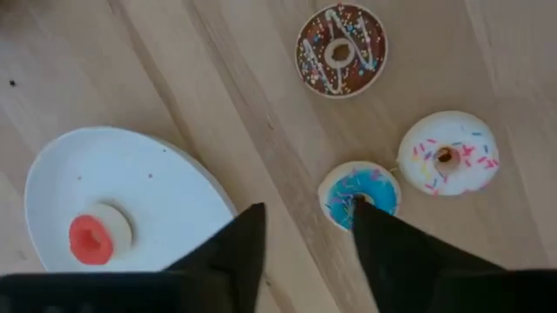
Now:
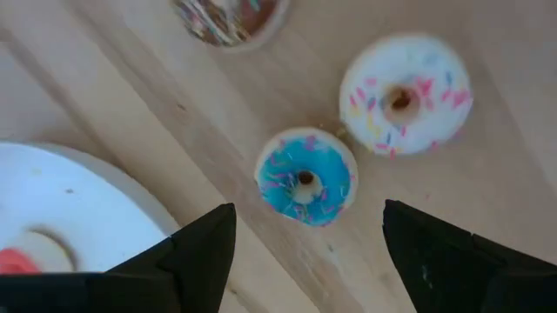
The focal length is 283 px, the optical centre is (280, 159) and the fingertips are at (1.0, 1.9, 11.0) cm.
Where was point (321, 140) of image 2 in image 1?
[383, 174]
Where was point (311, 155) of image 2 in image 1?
[373, 183]
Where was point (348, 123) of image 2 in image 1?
[404, 165]
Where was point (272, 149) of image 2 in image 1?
[345, 174]
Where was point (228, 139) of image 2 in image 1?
[302, 159]
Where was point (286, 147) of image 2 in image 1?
[357, 175]
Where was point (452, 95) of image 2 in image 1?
[486, 161]
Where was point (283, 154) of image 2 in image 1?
[353, 179]
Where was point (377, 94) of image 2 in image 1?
[433, 150]
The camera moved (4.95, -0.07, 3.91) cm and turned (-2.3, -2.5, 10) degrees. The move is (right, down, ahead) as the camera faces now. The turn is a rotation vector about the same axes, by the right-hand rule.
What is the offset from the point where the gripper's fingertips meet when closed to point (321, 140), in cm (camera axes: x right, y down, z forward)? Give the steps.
Same point in image 1: (383, 174)
Lens distortion: small
Without the rotation = (383, 174) rotated by (2.3, 2.5, -10) degrees = (397, 143)
Parallax in x = 397 - 321 = 76 px
Pixels from centre = 397 - 280 = 117 px
Depth = (focal length * move right - pixels from centre * move ahead) / parallax = (283 * 4.95 - 117 * 3.91) / 76 = (1400.85 - 457.47) / 76 = 943.38 / 76 = 12.4 cm
Right of the camera = (x - centre x) * depth / focal length = (321 - 280) * 12.4 / 283 = 1.8 cm
Down from the camera = (y - centre y) * depth / focal length = (140 - 159) * 12.4 / 283 = -0.8 cm
Offset = (right, down, depth) - fingertips = (1.8, -0.8, 12.4) - (1.0, 1.9, 11.0) = (0.8, -2.7, 1.4) cm
Would the fingertips close on that exact spot? no
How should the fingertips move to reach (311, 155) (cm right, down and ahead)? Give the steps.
Same point in image 1: (373, 183)
Lens distortion: small
Without the rotation = (373, 183) rotated by (2.3, 2.5, -10) degrees = (389, 154)
Parallax in x = 389 - 311 = 78 px
Pixels from centre = 389 - 280 = 109 px
Depth = (focal length * move right - pixels from centre * move ahead) / parallax = (283 * 4.95 - 109 * 3.91) / 78 = (1400.85 - 426.19) / 78 = 974.66 / 78 = 12.5 cm
Right of the camera = (x - centre x) * depth / focal length = (311 - 280) * 12.5 / 283 = 1.4 cm
Down from the camera = (y - centre y) * depth / focal length = (155 - 159) * 12.5 / 283 = -0.2 cm
Offset = (right, down, depth) - fingertips = (1.4, -0.2, 12.5) - (1.0, 1.9, 11.0) = (0.4, -2.1, 1.5) cm
Would the fingertips close on that exact spot? no
